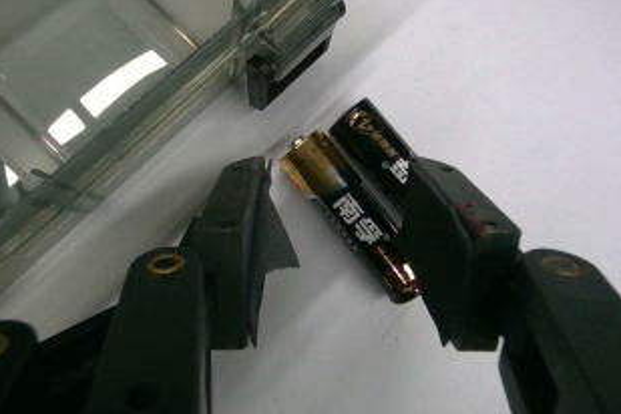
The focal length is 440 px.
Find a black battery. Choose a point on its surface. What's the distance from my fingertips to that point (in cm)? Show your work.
Where the fingertips would meet: at (331, 202), depth ≈ 11.4 cm
Black battery: at (362, 131), depth ≈ 11.2 cm
Forward = object depth − fingertip depth = 11.2 − 11.4 = -0.2 cm
Right of the fingertips ≈ 0.8 cm
Down from the fingertips ≈ -1.8 cm
Total distance = √(forward² + right² + down²) = √((-0.2)² + 0.8² + (-1.8)²) = 2.0 cm
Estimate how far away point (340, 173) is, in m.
0.110
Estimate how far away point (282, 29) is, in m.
0.089
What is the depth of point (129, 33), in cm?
11.6
